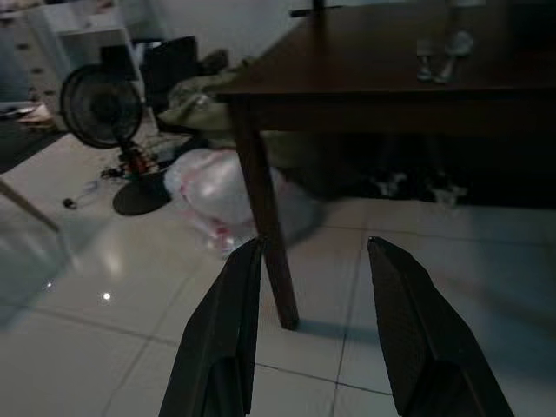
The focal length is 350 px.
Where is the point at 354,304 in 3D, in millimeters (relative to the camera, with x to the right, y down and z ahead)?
(217, 287, 1014)

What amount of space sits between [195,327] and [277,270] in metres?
0.761

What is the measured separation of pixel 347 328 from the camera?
96.1cm

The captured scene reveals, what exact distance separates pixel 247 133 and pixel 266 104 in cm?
6.6

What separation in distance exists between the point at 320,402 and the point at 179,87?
3.926 feet

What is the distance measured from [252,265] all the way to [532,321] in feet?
3.549

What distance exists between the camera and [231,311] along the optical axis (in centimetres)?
7.5

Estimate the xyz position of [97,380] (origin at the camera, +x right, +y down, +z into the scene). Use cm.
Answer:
(-49.3, 48.0, 95.7)

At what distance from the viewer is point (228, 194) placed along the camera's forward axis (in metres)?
1.080

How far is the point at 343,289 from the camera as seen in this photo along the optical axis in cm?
105.9

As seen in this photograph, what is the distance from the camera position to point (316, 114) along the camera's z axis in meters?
0.546

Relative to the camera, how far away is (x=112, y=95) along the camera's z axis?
131.1 cm

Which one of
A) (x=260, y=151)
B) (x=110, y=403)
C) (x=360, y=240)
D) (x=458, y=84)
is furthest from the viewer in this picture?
(x=360, y=240)

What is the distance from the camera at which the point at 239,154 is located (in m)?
0.640

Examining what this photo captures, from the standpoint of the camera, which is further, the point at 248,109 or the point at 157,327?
the point at 157,327

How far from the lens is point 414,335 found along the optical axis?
0.074 metres

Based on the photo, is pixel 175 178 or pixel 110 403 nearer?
pixel 110 403

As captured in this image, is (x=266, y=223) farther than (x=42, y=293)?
No

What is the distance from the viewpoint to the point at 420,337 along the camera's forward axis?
0.234ft

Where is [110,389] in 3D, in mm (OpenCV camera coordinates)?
(-445, 490, 931)

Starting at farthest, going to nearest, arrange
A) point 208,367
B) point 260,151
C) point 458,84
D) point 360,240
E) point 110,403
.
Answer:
point 360,240, point 110,403, point 260,151, point 458,84, point 208,367

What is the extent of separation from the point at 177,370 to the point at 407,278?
0.182 feet

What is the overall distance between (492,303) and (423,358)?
1.065 meters
